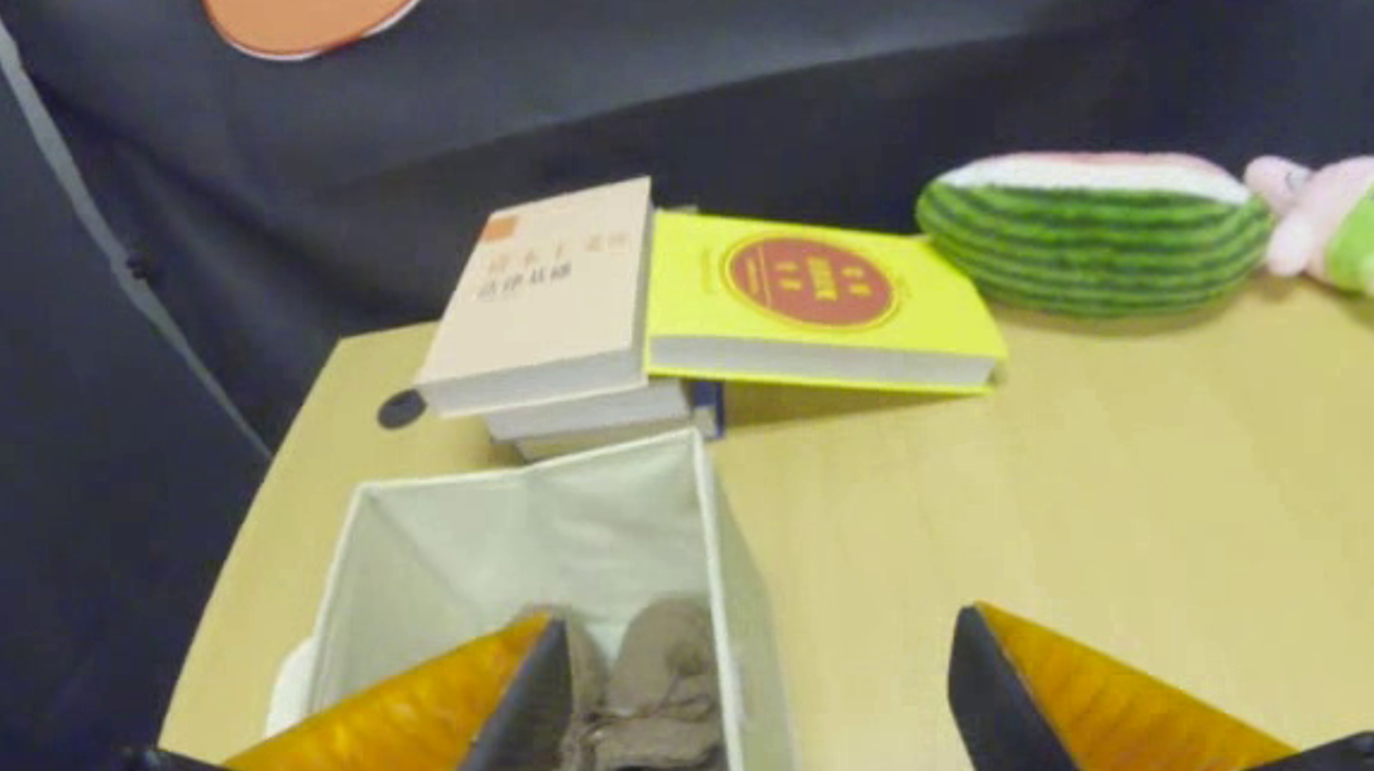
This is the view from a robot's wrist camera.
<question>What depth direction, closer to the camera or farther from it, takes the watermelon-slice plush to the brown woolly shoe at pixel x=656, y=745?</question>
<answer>Closer.</answer>
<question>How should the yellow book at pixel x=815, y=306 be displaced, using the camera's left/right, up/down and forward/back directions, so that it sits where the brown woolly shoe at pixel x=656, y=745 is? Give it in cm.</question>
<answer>Left by 9.5cm / down by 26.8cm / back by 22.2cm.</answer>
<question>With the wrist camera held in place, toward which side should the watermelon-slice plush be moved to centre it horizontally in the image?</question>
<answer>Left.</answer>
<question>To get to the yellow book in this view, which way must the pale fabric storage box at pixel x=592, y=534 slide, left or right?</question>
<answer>Right.</answer>
